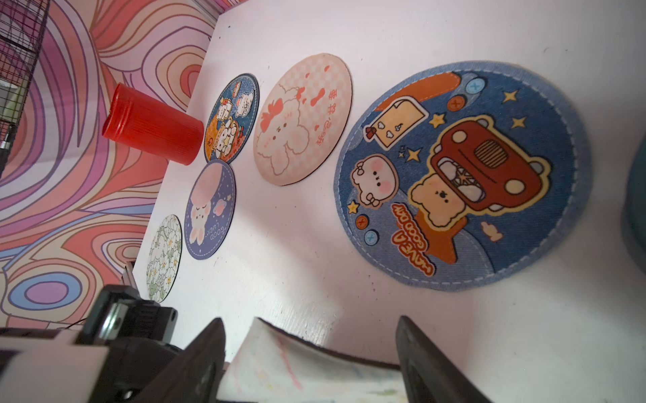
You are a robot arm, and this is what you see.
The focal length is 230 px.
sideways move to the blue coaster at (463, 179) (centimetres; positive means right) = +11.8
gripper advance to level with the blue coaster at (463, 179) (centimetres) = 10.6
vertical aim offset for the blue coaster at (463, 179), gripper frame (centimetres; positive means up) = +2.2
